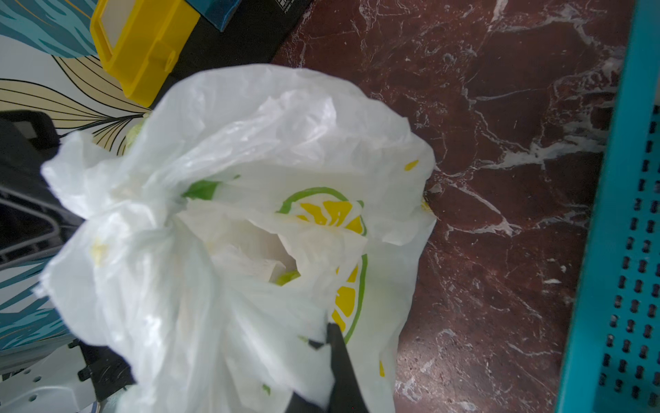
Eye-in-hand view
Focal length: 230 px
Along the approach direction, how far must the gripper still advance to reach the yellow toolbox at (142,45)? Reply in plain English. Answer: Along the gripper's pointing direction, the yellow toolbox at (142,45) lies ahead of the fingertips by 278 mm.
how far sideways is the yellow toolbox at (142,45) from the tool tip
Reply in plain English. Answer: Laterally, the yellow toolbox at (142,45) lies away from the gripper tips by 231 mm to the left.
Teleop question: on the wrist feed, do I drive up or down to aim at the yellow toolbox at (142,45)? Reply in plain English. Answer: In the wrist camera image, pointing straight at the yellow toolbox at (142,45) requires the gripper to move up.
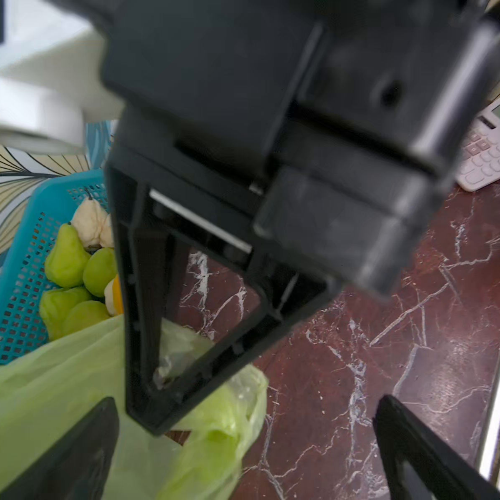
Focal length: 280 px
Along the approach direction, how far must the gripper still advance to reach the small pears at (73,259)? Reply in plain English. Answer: Along the gripper's pointing direction, the small pears at (73,259) lies ahead of the fingertips by 324 mm.
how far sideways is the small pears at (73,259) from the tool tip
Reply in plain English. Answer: Laterally, the small pears at (73,259) lies away from the gripper tips by 273 mm to the left.
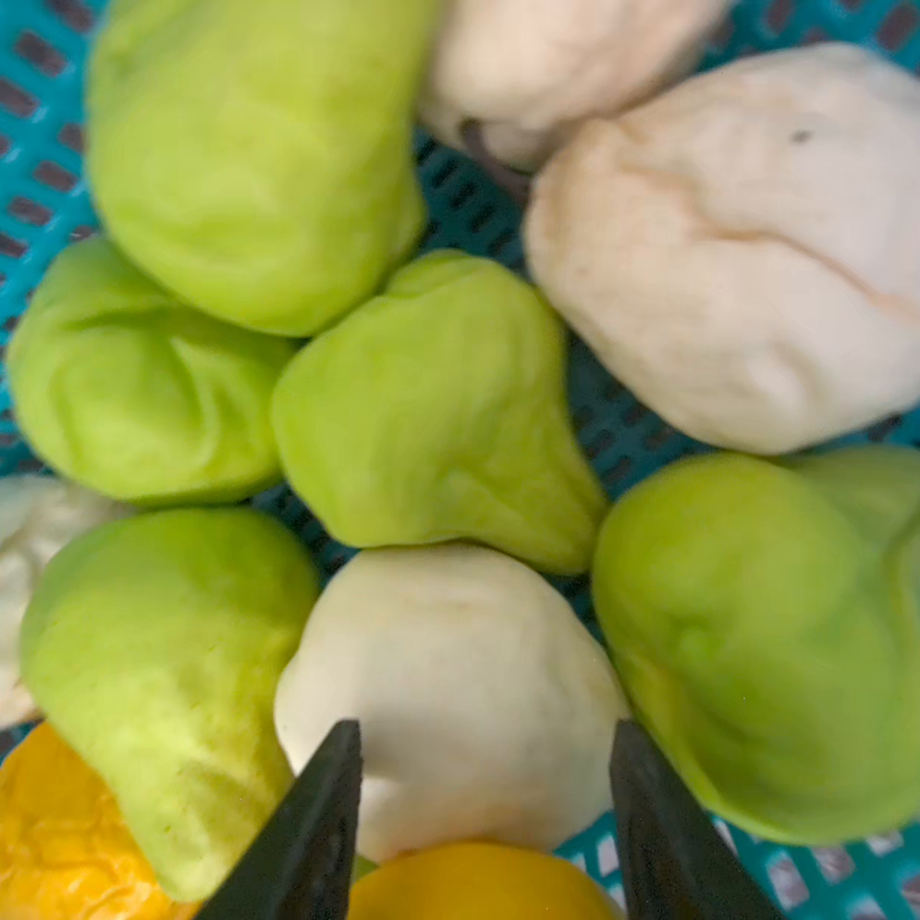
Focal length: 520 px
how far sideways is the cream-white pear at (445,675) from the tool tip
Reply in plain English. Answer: Laterally, the cream-white pear at (445,675) lies away from the gripper tips by 8 mm to the left.
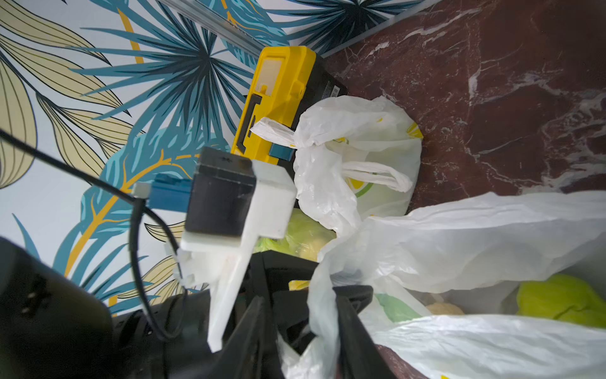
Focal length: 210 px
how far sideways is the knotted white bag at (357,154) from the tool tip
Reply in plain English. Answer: Laterally, the knotted white bag at (357,154) lies away from the gripper tips by 90 mm to the right.
